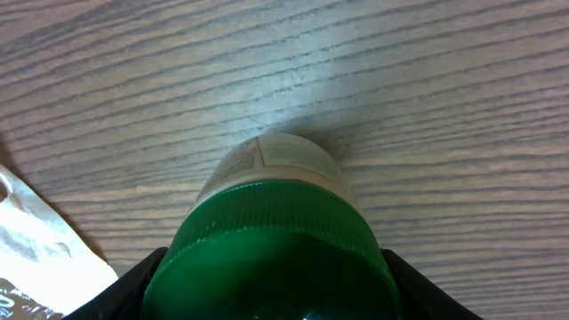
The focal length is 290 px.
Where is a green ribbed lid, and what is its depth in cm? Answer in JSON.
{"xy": [273, 254], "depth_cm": 6.3}
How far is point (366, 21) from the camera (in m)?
0.17
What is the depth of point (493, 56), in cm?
16.1
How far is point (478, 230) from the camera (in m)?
0.18
